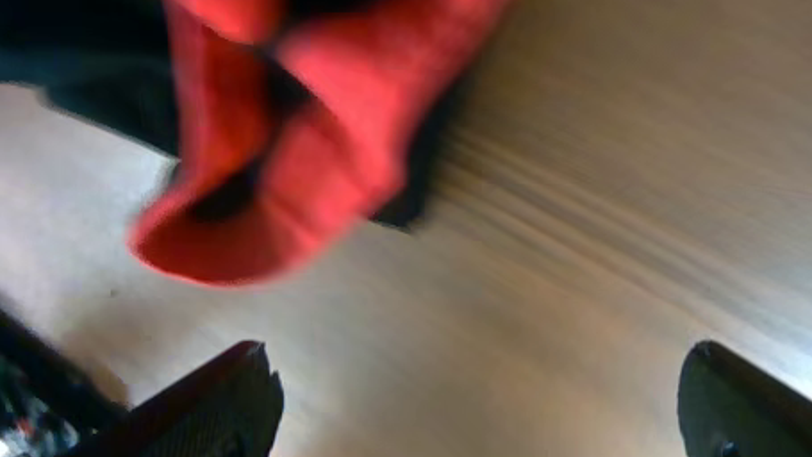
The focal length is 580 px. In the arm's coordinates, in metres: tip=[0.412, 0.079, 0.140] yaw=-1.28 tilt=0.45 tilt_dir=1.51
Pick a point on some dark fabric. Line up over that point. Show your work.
Dark fabric: pixel (47, 18)
Where the gripper would land: (638, 155)
Error right in the image ≈ -0.256 m
Error up in the image ≈ 0.048 m
Image right, in the arm's axes = (cos(yaw), sin(yaw)) = (cos(-1.28), sin(-1.28)) = (0.287, -0.958)
Image up, in the arm's axes = (-sin(yaw), cos(yaw)) = (0.958, 0.287)
Move = error right * image right + error up * image up = -0.256 * (0.287, -0.958) + 0.048 * (0.958, 0.287) = (-0.027, 0.259) m
Target = tip + move = (0.412, 0.079) + (-0.027, 0.259) = (0.385, 0.338) m
Length of the move = sqrt((-0.027)^2 + 0.259^2) = 0.260 m
Lined up before the move (within 0.02 m)? 0.260 >= 0.02, so no
